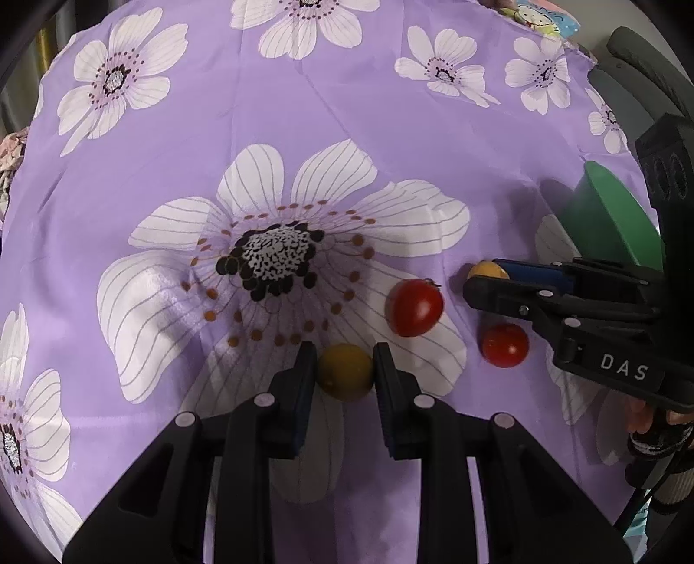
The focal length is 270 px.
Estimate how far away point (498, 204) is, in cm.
16.7
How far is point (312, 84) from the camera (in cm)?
27.1
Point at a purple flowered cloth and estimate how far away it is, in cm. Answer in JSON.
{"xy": [232, 177], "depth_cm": 17.6}
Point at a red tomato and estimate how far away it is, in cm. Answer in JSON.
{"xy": [504, 343], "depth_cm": 12.6}
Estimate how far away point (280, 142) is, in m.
0.202
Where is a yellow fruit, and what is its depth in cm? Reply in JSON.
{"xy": [345, 368], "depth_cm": 10.3}
